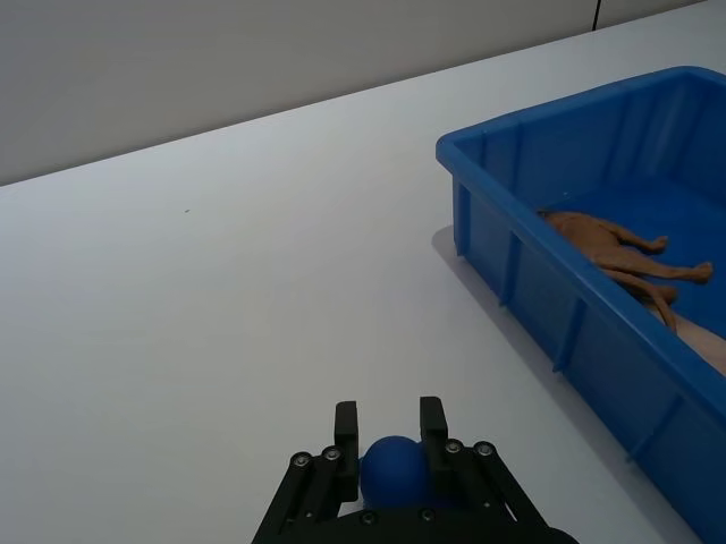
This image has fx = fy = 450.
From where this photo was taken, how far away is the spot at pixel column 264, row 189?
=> 33.9 centimetres
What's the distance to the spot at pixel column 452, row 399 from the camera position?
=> 20.8 centimetres
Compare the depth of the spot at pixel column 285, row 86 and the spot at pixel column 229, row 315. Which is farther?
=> the spot at pixel column 285, row 86
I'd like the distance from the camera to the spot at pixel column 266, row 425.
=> 20.8 centimetres
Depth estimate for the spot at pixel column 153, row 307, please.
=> 26.8 centimetres
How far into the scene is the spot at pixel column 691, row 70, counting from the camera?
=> 25.8 centimetres
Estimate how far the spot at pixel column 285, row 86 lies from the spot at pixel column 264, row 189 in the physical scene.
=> 16.1 centimetres
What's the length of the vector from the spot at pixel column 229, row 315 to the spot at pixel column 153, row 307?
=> 5.1 centimetres
